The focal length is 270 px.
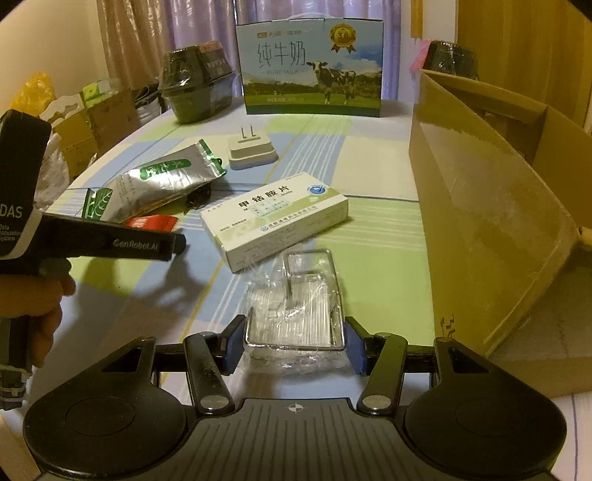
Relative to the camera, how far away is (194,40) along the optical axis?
110.9 cm

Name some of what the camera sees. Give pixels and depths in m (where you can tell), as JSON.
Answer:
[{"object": "open cardboard box", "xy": [481, 207], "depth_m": 0.108}, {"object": "red sachet", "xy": [152, 222]}, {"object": "white medicine box", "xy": [274, 222], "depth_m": 0.223}, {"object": "clear plastic box", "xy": [296, 311]}, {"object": "milk carton", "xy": [311, 67], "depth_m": 0.420}]

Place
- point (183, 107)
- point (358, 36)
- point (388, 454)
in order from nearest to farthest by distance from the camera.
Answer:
point (388, 454) → point (358, 36) → point (183, 107)

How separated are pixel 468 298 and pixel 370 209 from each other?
0.541 ft

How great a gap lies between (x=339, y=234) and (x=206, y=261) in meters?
0.118

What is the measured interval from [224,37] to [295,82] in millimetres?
1096

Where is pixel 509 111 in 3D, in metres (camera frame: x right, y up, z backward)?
(0.284, 0.191, -0.245)

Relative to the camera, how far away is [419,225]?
0.809ft

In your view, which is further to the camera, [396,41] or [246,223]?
[396,41]

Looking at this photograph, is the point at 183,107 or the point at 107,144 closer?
the point at 183,107

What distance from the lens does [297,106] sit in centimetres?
48.4

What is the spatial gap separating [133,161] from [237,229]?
341 mm

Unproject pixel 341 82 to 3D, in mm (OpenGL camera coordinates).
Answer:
(86, 318, -431)

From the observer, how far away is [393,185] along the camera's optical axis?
297 mm

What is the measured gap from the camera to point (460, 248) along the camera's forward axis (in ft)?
0.451

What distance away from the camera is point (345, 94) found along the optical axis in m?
0.448

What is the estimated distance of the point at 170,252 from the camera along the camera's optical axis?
19.2 centimetres

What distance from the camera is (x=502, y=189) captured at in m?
0.086
